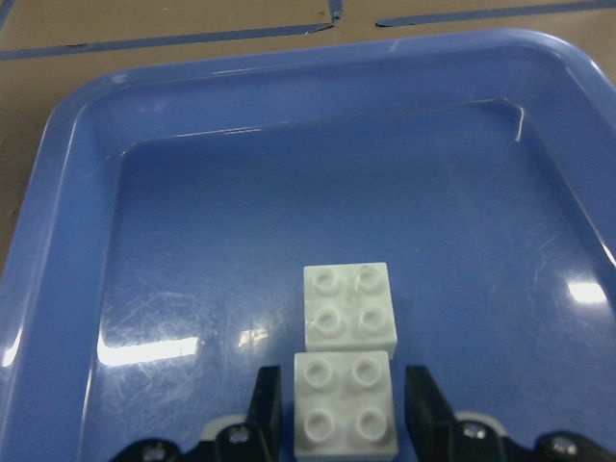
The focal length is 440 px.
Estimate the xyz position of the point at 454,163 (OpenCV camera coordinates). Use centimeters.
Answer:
(7.1, -3.3, 22.5)

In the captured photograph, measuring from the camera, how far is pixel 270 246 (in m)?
0.202

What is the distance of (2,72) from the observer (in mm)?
286

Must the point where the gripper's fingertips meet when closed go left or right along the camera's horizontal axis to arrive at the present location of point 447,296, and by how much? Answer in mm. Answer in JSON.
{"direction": "right", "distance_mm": 44}

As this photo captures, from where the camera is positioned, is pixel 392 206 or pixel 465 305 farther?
pixel 392 206

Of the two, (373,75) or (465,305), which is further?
(373,75)

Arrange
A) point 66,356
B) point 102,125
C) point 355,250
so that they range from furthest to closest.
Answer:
1. point 102,125
2. point 355,250
3. point 66,356

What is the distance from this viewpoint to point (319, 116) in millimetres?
245

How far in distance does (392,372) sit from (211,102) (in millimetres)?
160

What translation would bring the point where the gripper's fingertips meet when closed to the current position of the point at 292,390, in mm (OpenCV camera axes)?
(-19, 0, 6)

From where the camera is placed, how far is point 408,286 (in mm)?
188

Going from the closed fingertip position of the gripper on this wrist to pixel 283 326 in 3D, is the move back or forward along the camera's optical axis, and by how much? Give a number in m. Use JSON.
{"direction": "forward", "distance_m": 0.020}

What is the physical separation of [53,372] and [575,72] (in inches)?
10.27

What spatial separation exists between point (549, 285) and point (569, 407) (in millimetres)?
49

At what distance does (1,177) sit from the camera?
234mm

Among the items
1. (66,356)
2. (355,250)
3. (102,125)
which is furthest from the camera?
(102,125)

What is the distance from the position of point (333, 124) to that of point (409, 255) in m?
0.089

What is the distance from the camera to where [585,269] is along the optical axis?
189mm

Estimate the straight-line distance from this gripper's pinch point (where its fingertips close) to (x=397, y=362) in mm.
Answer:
25

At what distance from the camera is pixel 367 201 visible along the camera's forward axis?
21.4 cm

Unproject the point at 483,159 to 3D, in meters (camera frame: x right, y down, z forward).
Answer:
(0.086, -0.035, 0.226)

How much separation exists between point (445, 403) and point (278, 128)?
0.546ft

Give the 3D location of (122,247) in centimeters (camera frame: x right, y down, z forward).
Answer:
(-8.8, 0.9, 20.4)

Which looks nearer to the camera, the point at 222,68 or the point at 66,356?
the point at 66,356

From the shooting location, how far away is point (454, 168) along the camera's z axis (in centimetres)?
22.3

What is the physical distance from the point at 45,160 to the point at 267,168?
10.0 centimetres

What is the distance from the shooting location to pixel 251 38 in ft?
0.973
